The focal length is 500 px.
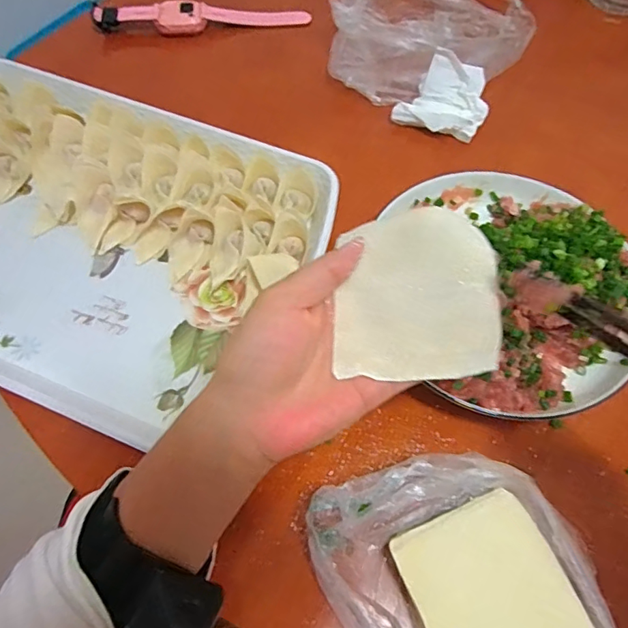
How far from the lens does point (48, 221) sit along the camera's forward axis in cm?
39.2

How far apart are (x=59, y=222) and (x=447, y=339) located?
0.312 m

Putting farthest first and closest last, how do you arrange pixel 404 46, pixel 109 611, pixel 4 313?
pixel 404 46 → pixel 4 313 → pixel 109 611

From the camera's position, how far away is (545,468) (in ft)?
1.046

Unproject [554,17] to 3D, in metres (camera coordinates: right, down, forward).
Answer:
(0.270, -0.332, 0.569)

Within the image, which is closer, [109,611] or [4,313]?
[109,611]

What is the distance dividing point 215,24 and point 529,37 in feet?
1.054

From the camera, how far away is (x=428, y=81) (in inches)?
18.11

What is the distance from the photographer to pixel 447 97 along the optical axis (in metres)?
0.462

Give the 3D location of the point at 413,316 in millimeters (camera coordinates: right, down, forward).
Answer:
(51, 2, 254)

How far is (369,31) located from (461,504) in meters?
0.414

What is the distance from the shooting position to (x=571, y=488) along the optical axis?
315mm

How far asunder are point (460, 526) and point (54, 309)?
1.011 feet

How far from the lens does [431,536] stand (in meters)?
0.280

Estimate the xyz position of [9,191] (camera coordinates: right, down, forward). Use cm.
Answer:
(-24.7, -9.9, 40.7)

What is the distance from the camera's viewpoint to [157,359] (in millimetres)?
343

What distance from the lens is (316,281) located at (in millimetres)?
245

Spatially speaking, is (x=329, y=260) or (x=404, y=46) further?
(x=404, y=46)

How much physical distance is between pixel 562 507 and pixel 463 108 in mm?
343

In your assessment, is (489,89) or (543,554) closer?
(543,554)

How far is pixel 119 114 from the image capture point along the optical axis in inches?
15.88

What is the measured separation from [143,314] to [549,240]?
28.7 cm

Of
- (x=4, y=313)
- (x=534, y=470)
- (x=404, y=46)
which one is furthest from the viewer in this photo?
(x=404, y=46)
